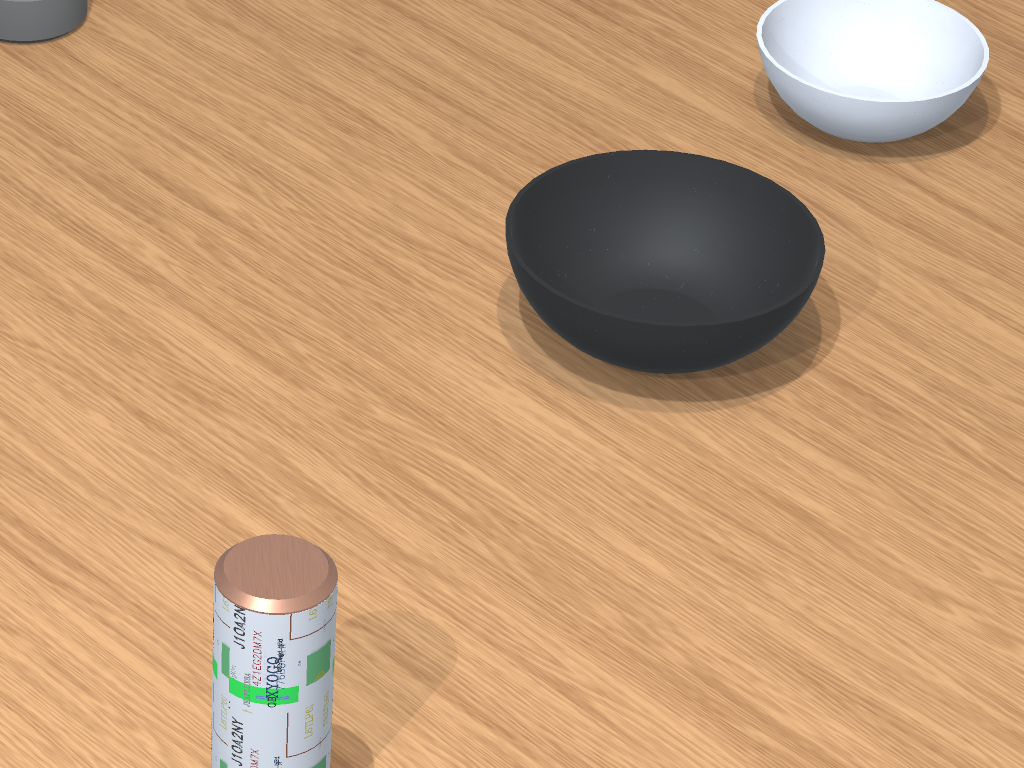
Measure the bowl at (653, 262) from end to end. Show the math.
Physical size ≈ 16.8 cm
Endpoints: (510, 262), (822, 262)
Apparent size = 822 - 510 = 312 px
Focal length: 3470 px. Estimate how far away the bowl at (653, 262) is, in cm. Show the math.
Depth = focal length * physical size / apparent size = 3470 * 16.8 / 312 = 186.8 cm
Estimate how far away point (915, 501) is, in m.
1.774
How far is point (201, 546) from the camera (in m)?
1.709
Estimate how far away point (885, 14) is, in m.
2.113
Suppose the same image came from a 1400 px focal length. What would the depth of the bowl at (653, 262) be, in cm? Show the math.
Depth = focal length * physical size / apparent size = 1400 * 16.8 / 312 = 75.4 cm
